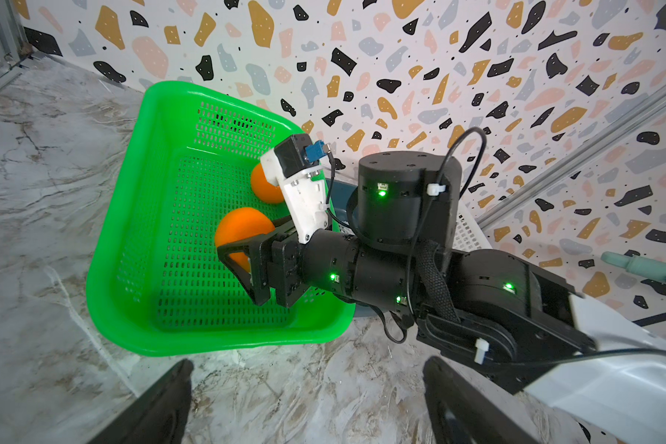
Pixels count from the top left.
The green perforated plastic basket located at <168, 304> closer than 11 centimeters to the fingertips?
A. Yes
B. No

B. No

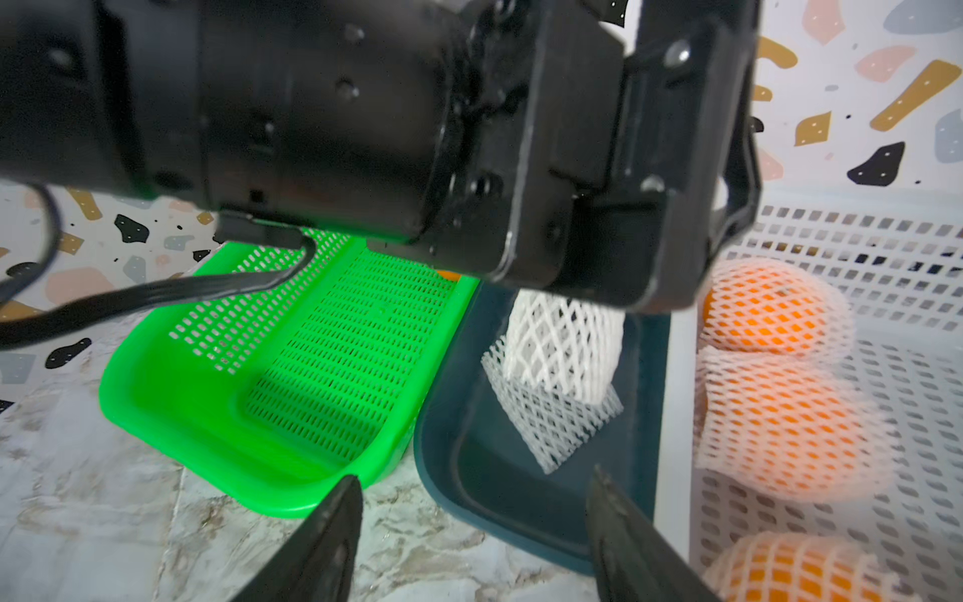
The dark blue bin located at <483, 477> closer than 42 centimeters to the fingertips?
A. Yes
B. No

A. Yes

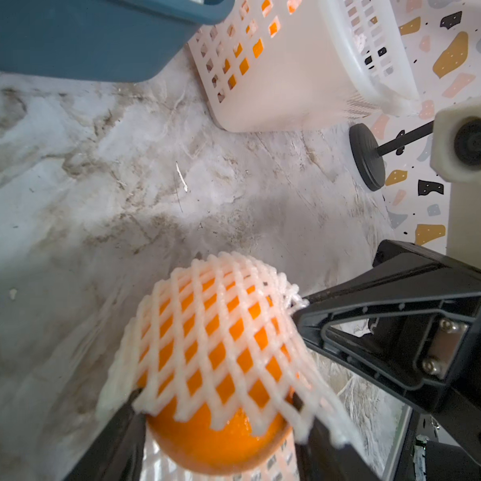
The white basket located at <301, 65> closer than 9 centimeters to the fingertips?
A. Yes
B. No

B. No

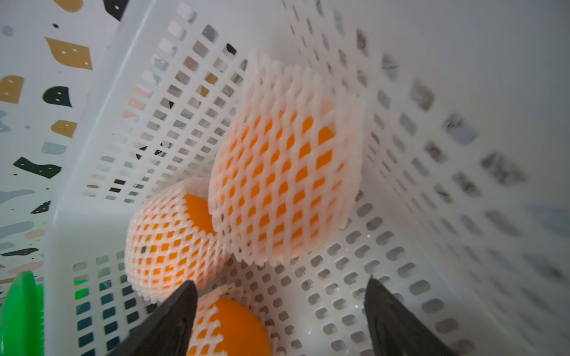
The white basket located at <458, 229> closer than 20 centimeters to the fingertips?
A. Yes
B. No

A. Yes

